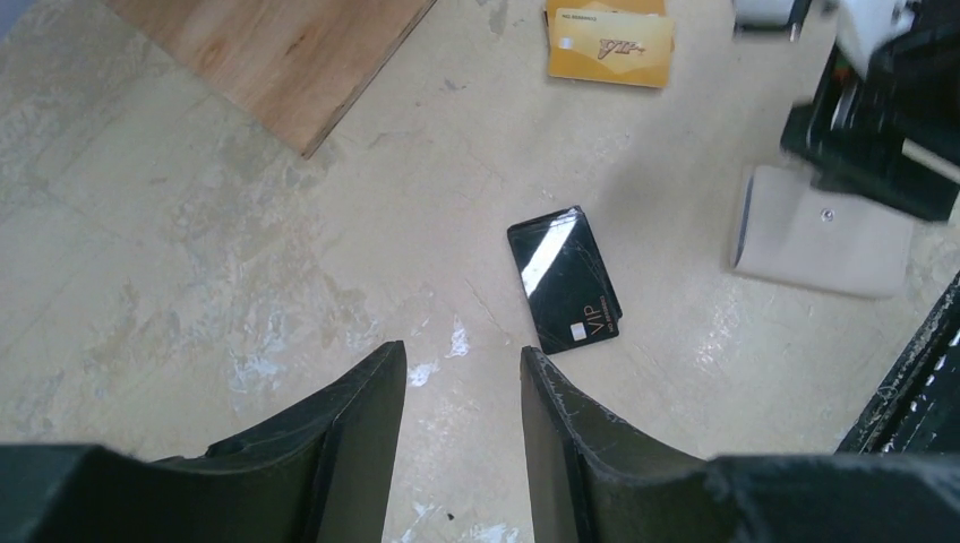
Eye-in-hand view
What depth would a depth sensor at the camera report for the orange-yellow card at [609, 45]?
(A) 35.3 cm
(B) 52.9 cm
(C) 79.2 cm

A

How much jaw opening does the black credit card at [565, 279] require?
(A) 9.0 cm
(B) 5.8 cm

B

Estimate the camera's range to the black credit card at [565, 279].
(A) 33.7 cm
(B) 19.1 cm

A

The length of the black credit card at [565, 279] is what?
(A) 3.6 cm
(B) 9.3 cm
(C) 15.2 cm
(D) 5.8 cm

B

